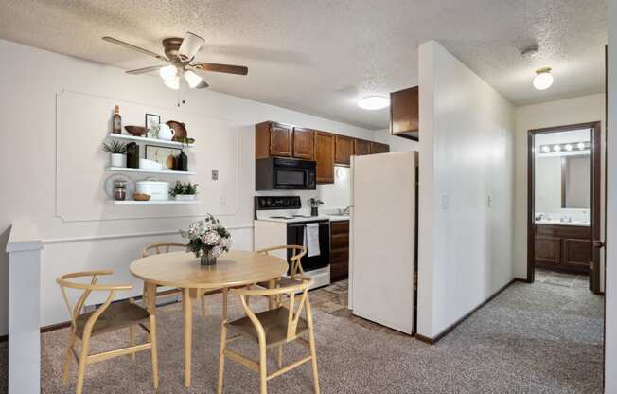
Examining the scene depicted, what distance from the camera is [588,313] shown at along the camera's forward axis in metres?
3.43

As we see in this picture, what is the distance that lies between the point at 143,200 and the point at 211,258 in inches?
53.1

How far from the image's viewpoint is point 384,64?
3168 mm

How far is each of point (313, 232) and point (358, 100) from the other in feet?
5.97

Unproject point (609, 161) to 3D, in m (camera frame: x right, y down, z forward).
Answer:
(1.64, -0.19, 1.81)

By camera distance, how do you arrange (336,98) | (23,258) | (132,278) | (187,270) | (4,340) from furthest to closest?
(336,98), (132,278), (4,340), (187,270), (23,258)

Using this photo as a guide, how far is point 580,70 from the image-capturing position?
3309mm

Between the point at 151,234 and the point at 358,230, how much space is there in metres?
2.18

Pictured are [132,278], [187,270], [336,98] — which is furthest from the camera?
[336,98]

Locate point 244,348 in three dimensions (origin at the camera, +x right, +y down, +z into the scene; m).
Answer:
(-0.50, 1.18, 2.61)

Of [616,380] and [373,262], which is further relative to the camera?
[373,262]

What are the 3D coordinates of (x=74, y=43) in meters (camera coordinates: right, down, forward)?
(-1.94, -1.27, 2.76)

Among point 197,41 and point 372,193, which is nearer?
point 197,41

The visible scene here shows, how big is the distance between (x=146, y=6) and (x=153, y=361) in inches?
89.7

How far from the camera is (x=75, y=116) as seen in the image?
10.1ft

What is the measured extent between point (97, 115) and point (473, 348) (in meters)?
3.92

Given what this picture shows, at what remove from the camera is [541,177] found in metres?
5.98

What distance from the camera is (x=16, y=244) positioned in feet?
5.05

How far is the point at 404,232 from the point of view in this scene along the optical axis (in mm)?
2918

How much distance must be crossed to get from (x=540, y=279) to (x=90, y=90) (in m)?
6.08

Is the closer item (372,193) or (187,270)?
(187,270)

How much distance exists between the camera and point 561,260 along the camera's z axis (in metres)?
5.23

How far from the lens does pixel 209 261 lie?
241 centimetres
